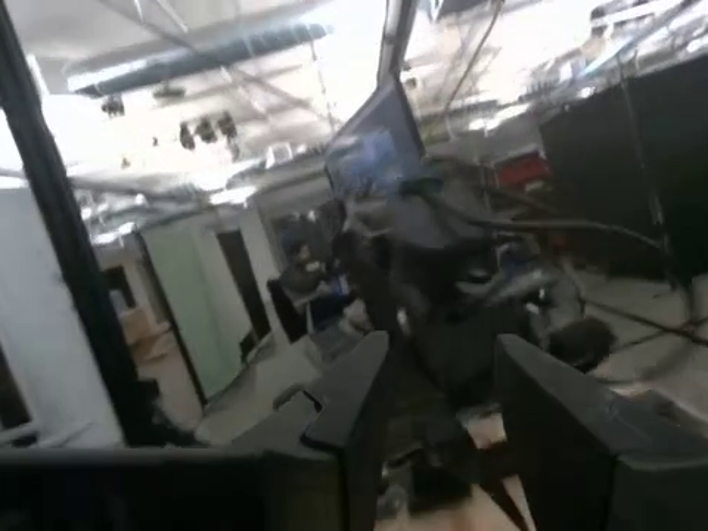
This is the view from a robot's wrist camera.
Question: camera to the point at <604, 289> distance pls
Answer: ~4.31 metres

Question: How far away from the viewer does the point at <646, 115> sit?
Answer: ~3.57 metres

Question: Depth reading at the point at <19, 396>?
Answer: ~3.76 metres

